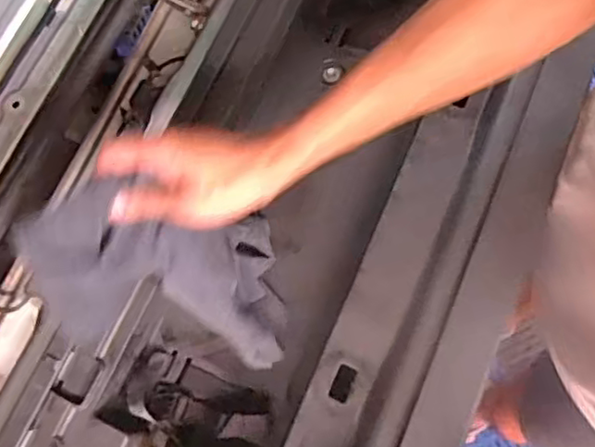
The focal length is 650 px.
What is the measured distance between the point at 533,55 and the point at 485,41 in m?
0.04

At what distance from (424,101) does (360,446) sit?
272mm

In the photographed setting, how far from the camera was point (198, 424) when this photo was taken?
0.59 m

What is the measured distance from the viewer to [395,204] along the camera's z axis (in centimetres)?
57.8

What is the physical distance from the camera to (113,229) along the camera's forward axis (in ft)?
1.54

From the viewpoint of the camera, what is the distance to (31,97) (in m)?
0.61

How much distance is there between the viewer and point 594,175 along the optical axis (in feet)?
1.72

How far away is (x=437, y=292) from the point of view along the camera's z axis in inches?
22.37

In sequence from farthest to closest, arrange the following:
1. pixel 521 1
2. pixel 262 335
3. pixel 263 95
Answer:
pixel 263 95 > pixel 262 335 > pixel 521 1

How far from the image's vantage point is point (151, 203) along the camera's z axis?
46.5 centimetres

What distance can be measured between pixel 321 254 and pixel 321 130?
223 mm

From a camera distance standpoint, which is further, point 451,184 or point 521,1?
point 451,184

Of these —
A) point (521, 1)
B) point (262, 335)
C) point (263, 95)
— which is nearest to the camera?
point (521, 1)

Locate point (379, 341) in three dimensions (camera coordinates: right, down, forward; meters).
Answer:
(0.067, 0.096, 0.558)

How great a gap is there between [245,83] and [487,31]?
26.4cm

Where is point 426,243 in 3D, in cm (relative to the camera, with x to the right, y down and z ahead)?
(10.9, 1.6, 57.3)

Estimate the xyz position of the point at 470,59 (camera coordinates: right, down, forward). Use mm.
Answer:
(117, -113, 446)

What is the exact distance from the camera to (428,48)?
43.8cm

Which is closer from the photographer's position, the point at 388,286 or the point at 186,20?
the point at 388,286

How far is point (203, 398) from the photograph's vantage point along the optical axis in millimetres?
594

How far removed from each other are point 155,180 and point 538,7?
281 mm

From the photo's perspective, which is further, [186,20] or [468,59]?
[186,20]

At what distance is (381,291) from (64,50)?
38.2 cm
